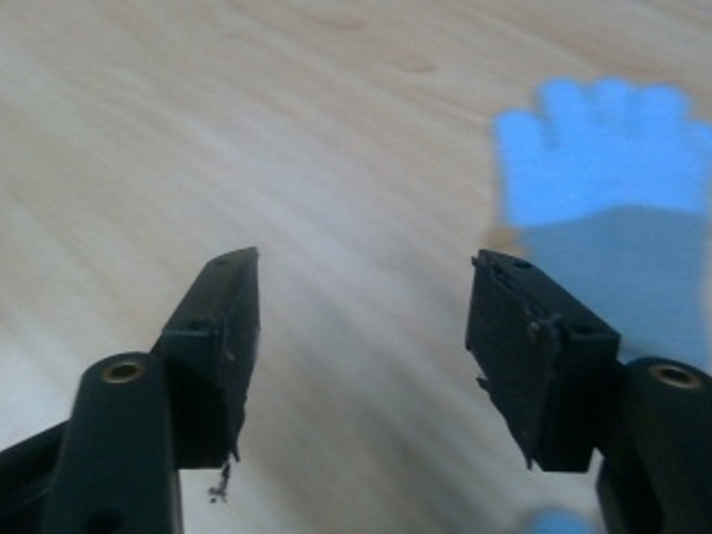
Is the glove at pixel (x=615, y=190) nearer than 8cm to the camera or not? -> no
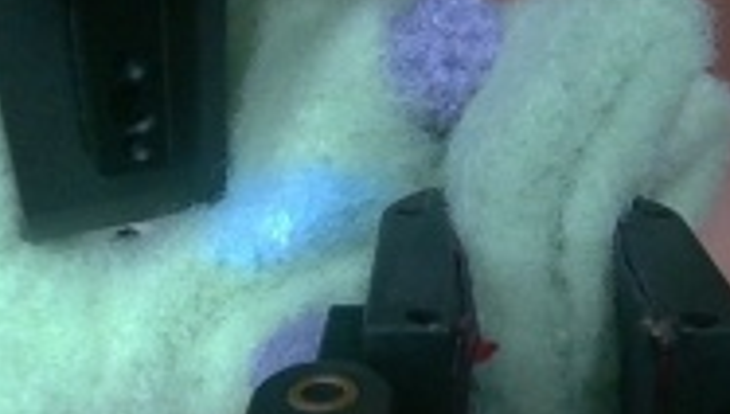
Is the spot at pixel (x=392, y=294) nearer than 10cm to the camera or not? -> yes
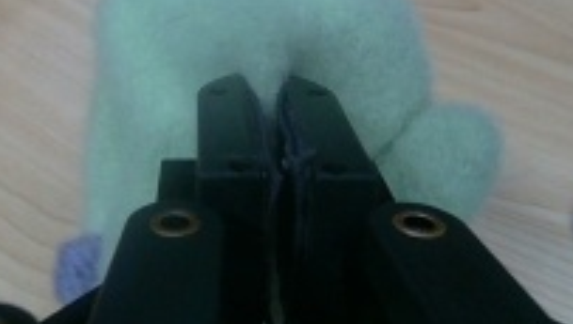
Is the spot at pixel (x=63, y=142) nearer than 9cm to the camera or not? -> no
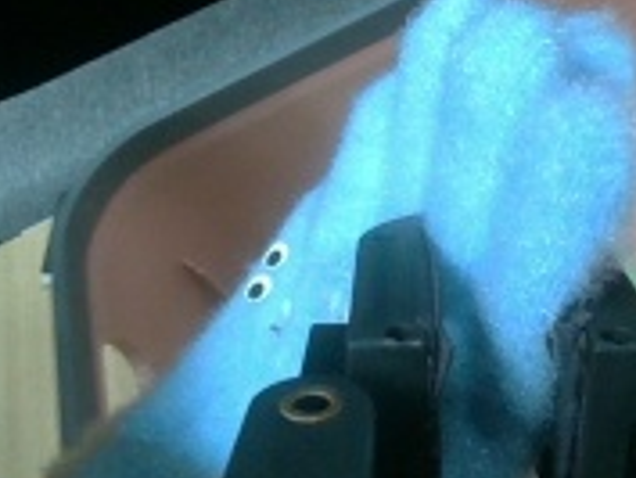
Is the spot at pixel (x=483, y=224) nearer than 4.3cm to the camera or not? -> no
